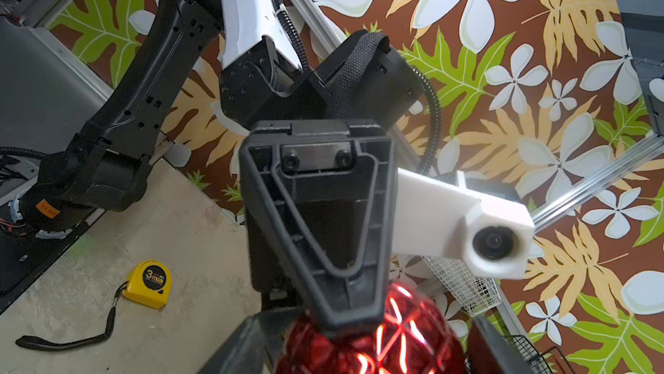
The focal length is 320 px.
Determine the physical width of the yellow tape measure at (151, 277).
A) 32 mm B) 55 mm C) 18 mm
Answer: B)
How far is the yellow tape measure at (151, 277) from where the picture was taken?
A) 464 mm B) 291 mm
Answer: A)
